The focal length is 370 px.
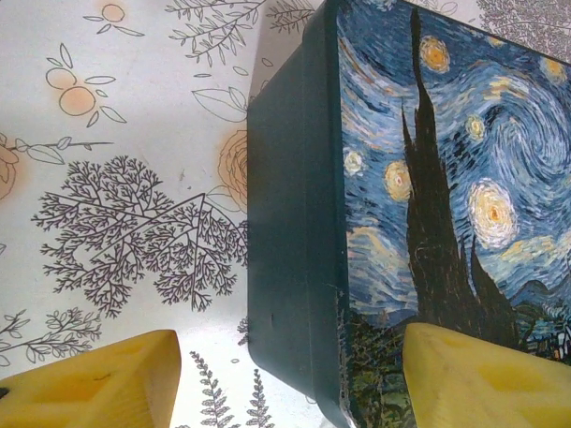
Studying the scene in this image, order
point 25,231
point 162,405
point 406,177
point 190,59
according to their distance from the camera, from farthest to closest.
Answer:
point 190,59, point 25,231, point 406,177, point 162,405

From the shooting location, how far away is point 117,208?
0.139m

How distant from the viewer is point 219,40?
0.169 metres

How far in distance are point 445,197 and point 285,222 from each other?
50 millimetres

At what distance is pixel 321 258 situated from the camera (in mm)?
98

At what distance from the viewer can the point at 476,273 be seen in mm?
110

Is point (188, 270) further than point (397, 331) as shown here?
Yes

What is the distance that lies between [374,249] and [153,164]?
0.320 feet

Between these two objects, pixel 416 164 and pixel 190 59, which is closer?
pixel 416 164

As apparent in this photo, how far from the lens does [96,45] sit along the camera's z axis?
14.5 centimetres

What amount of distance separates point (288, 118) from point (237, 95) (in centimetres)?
5.8

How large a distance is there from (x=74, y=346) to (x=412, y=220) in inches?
4.75

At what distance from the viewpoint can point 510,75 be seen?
0.436ft

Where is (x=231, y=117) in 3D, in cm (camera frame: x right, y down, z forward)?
(-2.4, -4.4, 16.6)

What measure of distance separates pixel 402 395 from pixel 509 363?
1.21 inches

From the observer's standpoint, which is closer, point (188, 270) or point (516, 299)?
point (516, 299)

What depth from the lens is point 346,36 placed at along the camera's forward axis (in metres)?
0.103

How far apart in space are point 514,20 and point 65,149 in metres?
0.327

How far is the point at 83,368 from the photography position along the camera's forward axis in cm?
7.3

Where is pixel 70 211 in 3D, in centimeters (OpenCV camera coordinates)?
(-7.9, -0.1, 13.2)

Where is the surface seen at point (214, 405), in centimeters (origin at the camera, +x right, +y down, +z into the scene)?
(-2.8, 7.6, 14.3)

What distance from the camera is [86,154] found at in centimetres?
13.7

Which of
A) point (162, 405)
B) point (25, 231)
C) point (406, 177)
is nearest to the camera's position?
point (162, 405)
